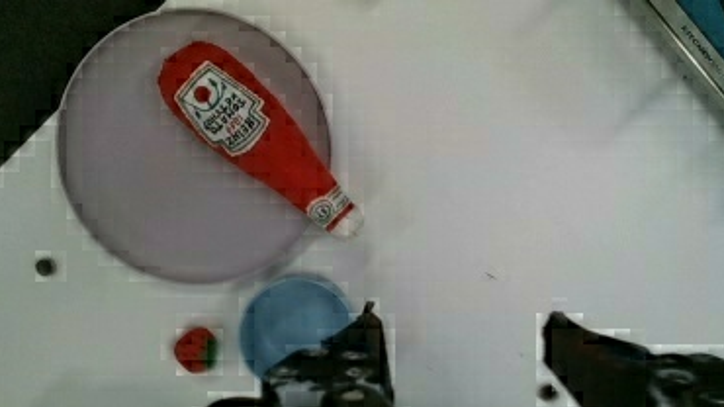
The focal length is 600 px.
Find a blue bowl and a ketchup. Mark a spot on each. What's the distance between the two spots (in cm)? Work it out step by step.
Blue bowl: pixel (292, 323), depth ≈ 54.4 cm
Ketchup: pixel (247, 132), depth ≈ 49.9 cm
Difference in the image plane ≈ 16.9 cm
Depth difference = 54.4 − 49.9 = 4.5 cm
Total distance = √(difference in the image plane² + depth difference²) = √(16.9² + 4.5²) = 17.5 cm
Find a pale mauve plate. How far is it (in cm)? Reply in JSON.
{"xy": [151, 216], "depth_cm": 54.6}
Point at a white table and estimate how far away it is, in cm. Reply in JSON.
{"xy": [533, 167], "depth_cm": 57.1}
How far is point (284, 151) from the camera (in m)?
0.499
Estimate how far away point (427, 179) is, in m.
0.566
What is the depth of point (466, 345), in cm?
56.4
